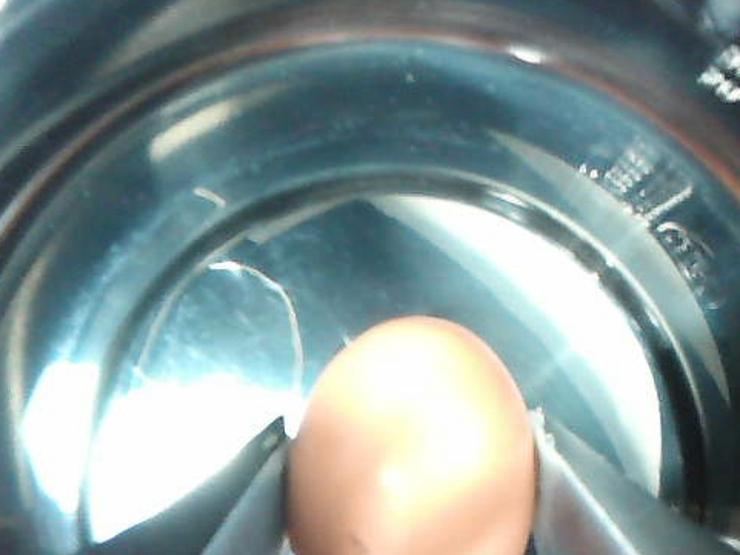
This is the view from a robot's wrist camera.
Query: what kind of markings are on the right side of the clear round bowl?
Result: small whitish raised-looking marks
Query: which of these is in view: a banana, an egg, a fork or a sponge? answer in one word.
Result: egg
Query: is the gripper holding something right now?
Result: yes, there's an egg between its jaws.
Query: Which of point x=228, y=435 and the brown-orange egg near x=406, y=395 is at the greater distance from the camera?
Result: Point x=228, y=435
